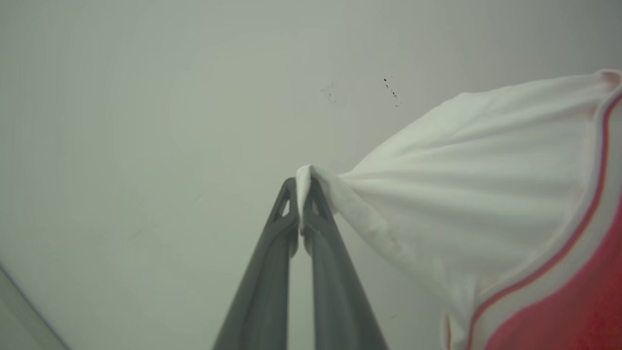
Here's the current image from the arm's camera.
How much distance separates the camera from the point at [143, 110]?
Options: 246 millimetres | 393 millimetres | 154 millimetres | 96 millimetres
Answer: 393 millimetres
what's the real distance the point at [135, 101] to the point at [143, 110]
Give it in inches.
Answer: 0.8 inches
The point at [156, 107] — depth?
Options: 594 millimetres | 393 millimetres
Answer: 393 millimetres
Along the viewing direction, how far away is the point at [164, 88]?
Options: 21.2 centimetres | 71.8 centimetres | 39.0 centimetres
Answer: 39.0 centimetres
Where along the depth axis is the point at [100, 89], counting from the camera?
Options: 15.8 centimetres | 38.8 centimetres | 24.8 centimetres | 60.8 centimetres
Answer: 38.8 centimetres
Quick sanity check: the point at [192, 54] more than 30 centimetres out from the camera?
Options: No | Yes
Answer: Yes
